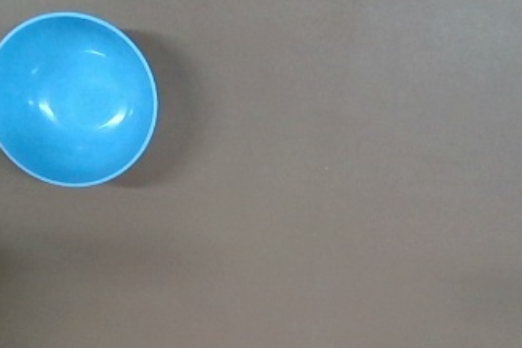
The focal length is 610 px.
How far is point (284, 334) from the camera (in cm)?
57.3
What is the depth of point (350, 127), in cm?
53.3
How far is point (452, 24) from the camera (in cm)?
51.6
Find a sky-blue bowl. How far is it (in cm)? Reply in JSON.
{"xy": [68, 85], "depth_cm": 51.0}
